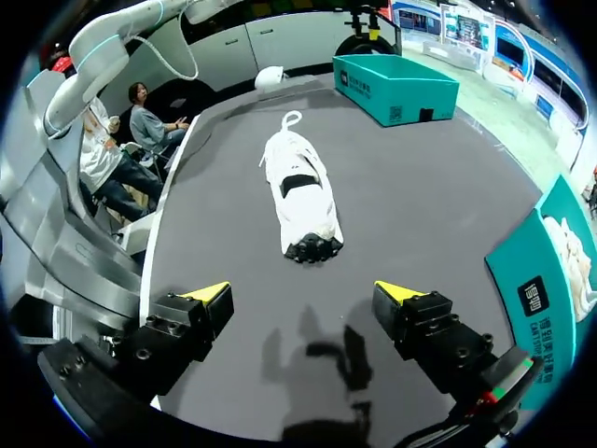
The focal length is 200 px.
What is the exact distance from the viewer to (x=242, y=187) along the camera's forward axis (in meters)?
0.408

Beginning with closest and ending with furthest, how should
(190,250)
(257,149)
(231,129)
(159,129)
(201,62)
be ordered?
(190,250)
(257,149)
(231,129)
(159,129)
(201,62)

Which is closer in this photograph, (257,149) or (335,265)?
(335,265)

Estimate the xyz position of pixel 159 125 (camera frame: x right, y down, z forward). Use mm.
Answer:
(-1410, -876, 1414)

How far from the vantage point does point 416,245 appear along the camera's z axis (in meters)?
0.268

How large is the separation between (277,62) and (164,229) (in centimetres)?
250.5

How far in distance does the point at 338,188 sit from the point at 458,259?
9.86 inches

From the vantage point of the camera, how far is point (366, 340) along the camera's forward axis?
0.676ft

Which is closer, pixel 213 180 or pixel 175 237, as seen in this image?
pixel 175 237

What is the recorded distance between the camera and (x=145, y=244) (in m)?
0.657

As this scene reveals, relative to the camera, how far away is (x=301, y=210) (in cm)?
22.0

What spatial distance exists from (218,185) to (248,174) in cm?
7.7

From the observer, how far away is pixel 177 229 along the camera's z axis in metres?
0.375

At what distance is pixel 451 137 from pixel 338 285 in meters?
0.502

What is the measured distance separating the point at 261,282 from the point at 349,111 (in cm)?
52.7

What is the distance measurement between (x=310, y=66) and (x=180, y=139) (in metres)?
1.839

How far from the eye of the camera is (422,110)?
0.425m

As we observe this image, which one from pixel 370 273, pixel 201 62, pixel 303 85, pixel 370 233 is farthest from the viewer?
pixel 201 62

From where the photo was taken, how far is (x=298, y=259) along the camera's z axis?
281 millimetres

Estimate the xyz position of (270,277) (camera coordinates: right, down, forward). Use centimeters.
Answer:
(-4.7, 9.3, 28.1)

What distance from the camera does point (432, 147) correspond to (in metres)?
0.391

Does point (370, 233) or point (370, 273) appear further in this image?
point (370, 233)

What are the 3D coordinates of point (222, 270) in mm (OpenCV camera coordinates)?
(-133, 91, 300)
